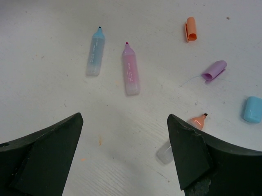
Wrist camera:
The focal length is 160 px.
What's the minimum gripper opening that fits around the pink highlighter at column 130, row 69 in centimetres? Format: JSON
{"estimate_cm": 2.6}
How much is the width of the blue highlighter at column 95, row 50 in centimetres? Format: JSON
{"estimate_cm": 2.4}
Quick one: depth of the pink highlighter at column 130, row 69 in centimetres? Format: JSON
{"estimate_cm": 28.3}
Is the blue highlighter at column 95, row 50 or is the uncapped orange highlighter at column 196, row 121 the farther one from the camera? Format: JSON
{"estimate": "blue highlighter"}
